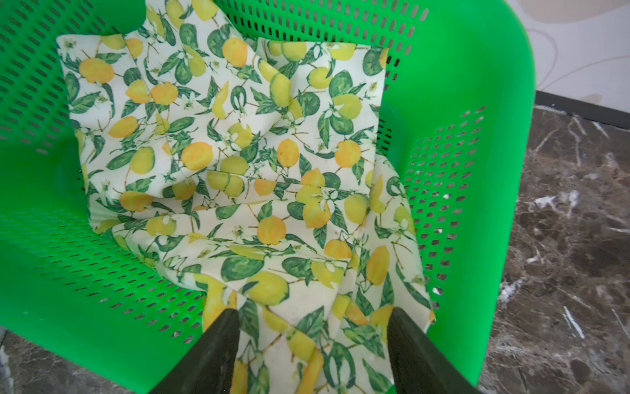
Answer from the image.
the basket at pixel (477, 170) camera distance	0.126 m
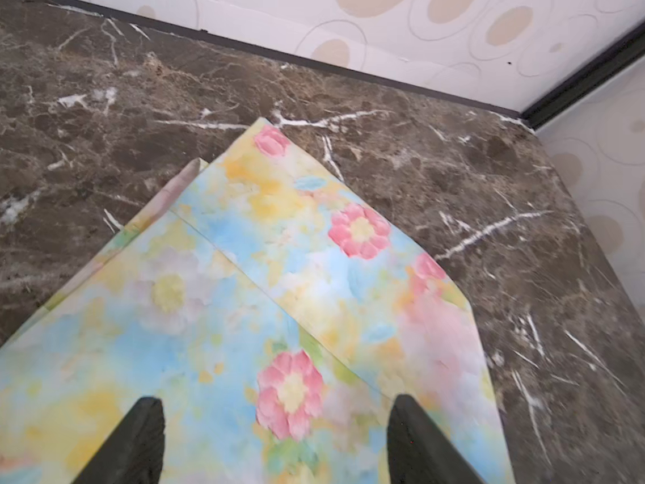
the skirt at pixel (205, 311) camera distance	0.246 m
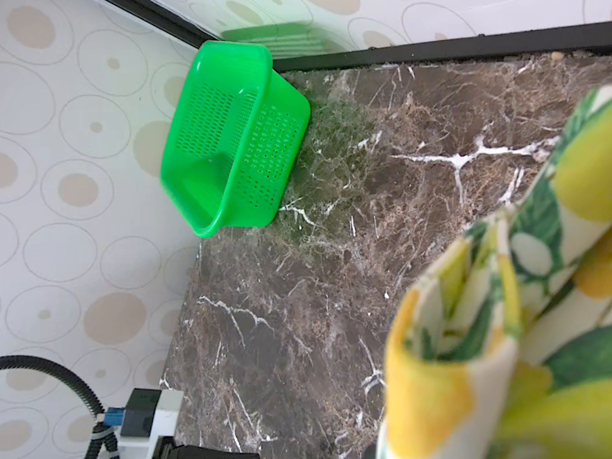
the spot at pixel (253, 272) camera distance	0.677 m
